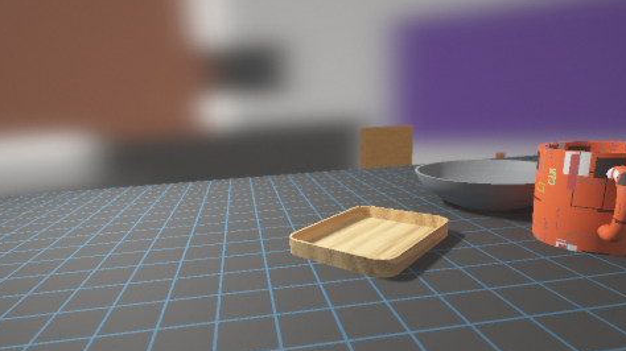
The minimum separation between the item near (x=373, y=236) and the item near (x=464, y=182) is 4.8 centimetres.
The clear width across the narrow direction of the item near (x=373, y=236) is 9.0 centimetres.
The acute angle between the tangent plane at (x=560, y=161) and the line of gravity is 1 degree.
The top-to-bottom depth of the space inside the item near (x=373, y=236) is 1.1 centimetres.
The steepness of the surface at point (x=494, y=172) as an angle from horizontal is 50 degrees.
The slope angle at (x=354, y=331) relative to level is 0 degrees.
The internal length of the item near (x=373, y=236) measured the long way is 11.5 centimetres.
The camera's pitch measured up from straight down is 80 degrees.
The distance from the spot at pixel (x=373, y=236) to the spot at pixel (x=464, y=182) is 10.9 centimetres.
